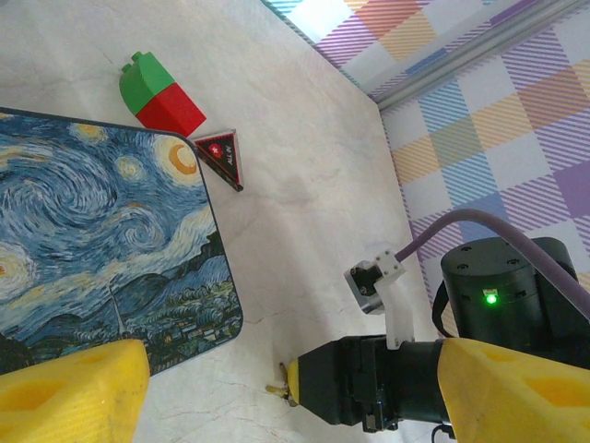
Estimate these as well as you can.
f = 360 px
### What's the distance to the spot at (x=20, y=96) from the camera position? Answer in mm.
230

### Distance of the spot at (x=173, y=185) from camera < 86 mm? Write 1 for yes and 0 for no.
0

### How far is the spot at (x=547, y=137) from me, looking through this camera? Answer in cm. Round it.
65

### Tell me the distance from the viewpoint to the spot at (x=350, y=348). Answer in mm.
276

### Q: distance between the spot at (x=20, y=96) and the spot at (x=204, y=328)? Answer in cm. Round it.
19

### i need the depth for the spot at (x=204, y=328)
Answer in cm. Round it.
19

